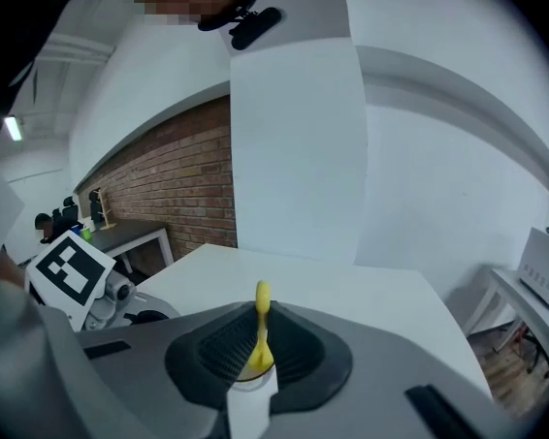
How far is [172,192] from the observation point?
2.553 ft

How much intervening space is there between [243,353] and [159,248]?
4.033ft

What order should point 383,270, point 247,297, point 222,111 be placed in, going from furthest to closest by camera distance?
point 222,111
point 383,270
point 247,297

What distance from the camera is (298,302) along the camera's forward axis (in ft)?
0.897

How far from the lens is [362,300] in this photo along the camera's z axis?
0.873ft

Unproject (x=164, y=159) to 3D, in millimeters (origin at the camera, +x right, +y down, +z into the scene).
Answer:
(-661, -378, 729)

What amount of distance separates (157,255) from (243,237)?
0.997 m

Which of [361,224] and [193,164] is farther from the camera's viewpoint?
[193,164]

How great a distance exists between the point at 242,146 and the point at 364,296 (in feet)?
1.692

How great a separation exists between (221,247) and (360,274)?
46.5 cm

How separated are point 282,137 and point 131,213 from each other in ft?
4.819

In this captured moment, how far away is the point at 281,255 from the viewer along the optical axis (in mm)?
470

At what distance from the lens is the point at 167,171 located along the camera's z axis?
747mm

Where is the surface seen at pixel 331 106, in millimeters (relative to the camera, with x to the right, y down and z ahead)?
(150, -295, 322)

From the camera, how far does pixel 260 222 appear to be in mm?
467

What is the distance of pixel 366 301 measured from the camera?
26.1 cm

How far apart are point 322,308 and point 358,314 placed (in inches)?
2.84

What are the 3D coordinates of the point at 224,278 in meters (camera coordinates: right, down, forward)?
(-0.129, 0.154, 0.350)

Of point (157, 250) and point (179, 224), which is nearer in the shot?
point (179, 224)

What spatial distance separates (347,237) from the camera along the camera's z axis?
15.49 inches

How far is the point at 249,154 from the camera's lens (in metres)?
0.422

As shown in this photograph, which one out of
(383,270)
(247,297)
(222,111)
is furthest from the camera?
(222,111)

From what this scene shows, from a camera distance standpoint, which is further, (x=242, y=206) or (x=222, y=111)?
(x=222, y=111)
